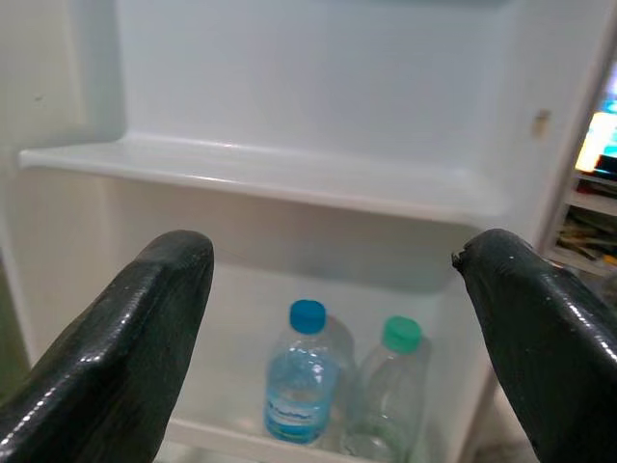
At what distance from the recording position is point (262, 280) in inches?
12.57

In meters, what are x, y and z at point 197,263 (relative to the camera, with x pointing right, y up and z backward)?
(-0.025, -0.008, -0.087)

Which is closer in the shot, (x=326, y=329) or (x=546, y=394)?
(x=546, y=394)

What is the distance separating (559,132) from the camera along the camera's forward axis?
0.180 meters

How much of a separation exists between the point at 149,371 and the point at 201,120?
240mm

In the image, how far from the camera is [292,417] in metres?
0.323

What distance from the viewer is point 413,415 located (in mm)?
305

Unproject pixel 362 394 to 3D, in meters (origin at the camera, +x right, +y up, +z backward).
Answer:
(0.045, -0.139, -0.320)

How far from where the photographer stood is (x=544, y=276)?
7.2 centimetres

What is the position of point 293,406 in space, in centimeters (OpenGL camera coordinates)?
(-1.2, -15.0, -32.3)

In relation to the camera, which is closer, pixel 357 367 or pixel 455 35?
pixel 455 35

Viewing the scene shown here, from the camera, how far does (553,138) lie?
0.183 m

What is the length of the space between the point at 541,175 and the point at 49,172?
0.314 meters

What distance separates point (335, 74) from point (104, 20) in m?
0.164

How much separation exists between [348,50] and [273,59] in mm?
49

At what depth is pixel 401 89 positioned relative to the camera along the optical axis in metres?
0.244

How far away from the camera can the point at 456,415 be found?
0.263 meters

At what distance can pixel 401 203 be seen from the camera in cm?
22.8

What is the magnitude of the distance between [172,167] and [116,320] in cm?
20.6

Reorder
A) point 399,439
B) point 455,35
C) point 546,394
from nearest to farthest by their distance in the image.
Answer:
point 546,394 → point 455,35 → point 399,439

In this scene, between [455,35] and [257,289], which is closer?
[455,35]

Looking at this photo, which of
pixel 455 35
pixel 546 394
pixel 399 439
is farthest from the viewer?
pixel 399 439
